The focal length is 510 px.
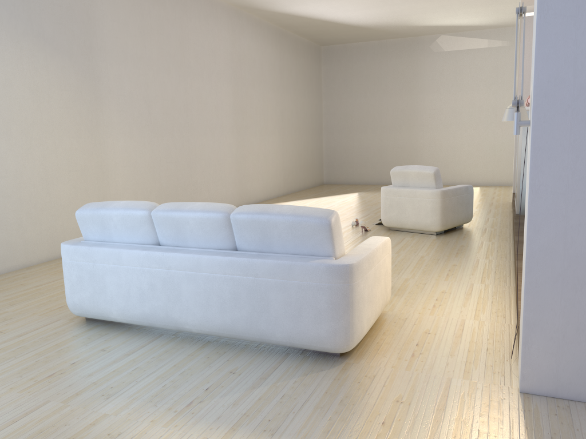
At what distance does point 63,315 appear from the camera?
12.3 feet

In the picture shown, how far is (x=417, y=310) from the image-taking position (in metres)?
3.63

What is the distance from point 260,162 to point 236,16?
8.94 ft

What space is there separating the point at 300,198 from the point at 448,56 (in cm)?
511

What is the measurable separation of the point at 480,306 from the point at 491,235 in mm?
2806

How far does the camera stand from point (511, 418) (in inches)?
87.6

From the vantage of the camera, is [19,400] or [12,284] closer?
[19,400]

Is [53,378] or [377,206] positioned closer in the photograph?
[53,378]

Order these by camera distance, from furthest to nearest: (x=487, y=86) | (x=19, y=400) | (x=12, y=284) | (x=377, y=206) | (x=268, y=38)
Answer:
(x=487, y=86)
(x=268, y=38)
(x=377, y=206)
(x=12, y=284)
(x=19, y=400)

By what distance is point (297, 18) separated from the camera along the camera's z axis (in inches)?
395

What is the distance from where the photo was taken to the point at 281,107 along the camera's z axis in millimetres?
10961

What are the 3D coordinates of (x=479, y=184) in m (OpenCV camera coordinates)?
(4.48, -0.83, 12.17)

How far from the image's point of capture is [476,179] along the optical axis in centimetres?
1218

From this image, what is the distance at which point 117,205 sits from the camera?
11.1 ft

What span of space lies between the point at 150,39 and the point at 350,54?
708cm

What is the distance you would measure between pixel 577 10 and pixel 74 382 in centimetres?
297

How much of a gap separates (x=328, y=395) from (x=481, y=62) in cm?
1112

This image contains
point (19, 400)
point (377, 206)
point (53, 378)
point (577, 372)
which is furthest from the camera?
point (377, 206)

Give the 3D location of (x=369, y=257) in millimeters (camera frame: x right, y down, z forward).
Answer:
(449, 222, 2962)

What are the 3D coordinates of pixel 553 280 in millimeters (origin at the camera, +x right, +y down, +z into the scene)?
(1187, 280, 2311)

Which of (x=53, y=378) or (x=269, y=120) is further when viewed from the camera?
(x=269, y=120)

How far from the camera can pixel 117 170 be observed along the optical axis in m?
6.43

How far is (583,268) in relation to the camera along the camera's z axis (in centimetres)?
225
